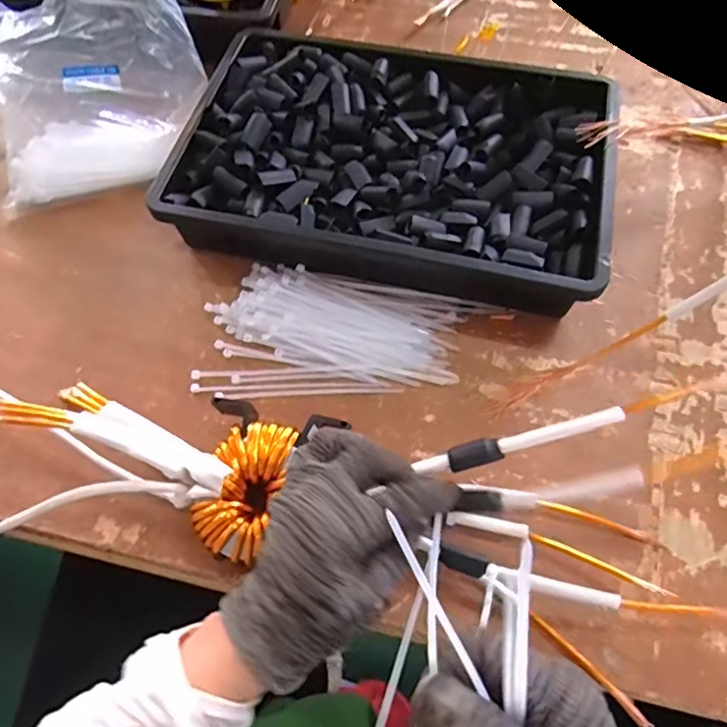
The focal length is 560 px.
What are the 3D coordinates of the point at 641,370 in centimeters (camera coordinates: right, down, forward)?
(22.2, 0.6, 44.8)

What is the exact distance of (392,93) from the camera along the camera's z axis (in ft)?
1.76

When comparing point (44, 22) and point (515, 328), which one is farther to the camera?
point (44, 22)

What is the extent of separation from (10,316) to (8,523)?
0.19 metres

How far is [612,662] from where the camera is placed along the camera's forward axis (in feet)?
1.16

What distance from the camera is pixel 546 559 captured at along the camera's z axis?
15.28 inches

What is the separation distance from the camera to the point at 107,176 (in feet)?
1.79

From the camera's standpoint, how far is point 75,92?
545mm

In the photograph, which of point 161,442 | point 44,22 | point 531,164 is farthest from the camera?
point 44,22

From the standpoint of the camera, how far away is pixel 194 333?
47.0 centimetres

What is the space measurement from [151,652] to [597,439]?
1.075 feet

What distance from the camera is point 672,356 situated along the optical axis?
454 mm

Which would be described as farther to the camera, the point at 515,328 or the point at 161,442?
the point at 515,328

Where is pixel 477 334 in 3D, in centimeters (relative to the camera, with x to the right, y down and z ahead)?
(9.5, -2.4, 46.5)

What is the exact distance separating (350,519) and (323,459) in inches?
1.70

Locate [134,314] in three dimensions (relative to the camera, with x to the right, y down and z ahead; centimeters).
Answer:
(-19.9, -4.2, 48.7)

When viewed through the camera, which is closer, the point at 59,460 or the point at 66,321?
the point at 59,460

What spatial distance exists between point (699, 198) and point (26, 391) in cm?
61.1

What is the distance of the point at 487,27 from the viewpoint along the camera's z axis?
652mm

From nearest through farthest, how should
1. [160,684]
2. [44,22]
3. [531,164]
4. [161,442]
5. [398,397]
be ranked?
1. [160,684]
2. [161,442]
3. [398,397]
4. [531,164]
5. [44,22]

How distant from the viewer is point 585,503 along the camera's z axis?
39.8cm

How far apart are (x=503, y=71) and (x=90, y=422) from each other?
0.46m

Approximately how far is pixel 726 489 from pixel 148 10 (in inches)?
26.20
